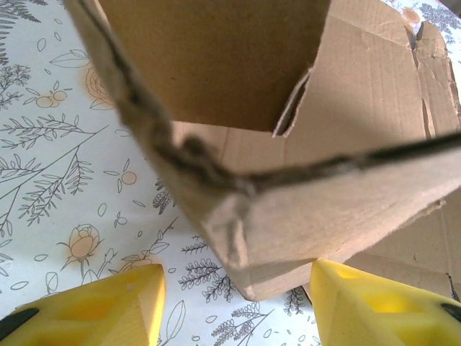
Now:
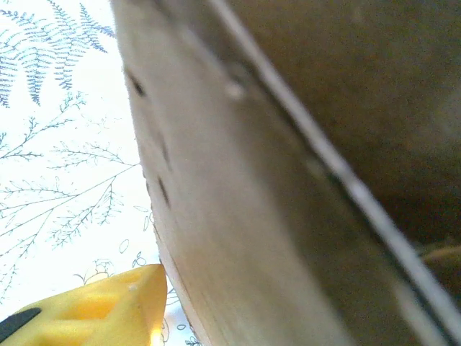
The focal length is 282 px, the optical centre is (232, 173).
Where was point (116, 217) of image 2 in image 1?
[88, 184]
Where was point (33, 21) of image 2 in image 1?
out of view
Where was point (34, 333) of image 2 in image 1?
on the gripper
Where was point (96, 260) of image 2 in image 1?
[77, 227]
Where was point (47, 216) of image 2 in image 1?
[15, 194]
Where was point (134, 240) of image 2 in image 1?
[111, 202]
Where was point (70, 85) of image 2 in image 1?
[6, 59]
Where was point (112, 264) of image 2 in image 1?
[94, 228]
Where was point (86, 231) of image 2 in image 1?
[60, 201]
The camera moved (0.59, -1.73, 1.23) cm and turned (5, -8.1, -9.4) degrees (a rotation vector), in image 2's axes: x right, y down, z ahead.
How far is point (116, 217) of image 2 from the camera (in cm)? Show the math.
Same point in image 1: (88, 184)
Lens distortion: small
With the camera's turn undone = (88, 184) rotated by (-5, 8.1, 9.4) degrees = (133, 188)
Disparity in y = 188 − 217 = -29 px
Pixels from centre = 188 − 173 = 15 px
Depth = (focal length × move down − pixels from centre × move ahead) / disparity = (282 × (-1.73) − 15 × 1.23) / (-29) = (-487.86 − 18.45) / (-29) = -506.31 / (-29) = 17.5 cm
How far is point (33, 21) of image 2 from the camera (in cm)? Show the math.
Same point in image 1: out of view, so can't triangulate
Depth by eye ≈ 22.0 cm
